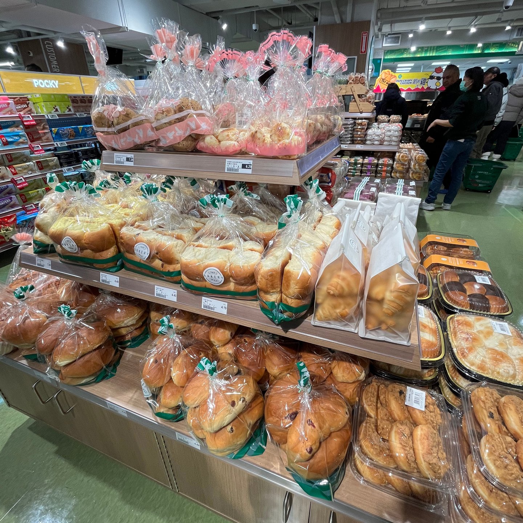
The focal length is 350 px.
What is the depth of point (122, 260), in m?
0.842
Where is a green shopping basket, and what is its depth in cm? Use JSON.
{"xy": [482, 174], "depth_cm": 341.9}
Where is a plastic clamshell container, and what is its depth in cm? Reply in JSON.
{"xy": [405, 434], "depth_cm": 64.8}
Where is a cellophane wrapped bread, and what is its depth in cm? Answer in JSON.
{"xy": [309, 430], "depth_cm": 63.4}
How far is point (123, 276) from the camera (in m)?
0.820
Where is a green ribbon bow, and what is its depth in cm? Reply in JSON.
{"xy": [291, 210], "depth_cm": 68.8}
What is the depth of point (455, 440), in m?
0.669
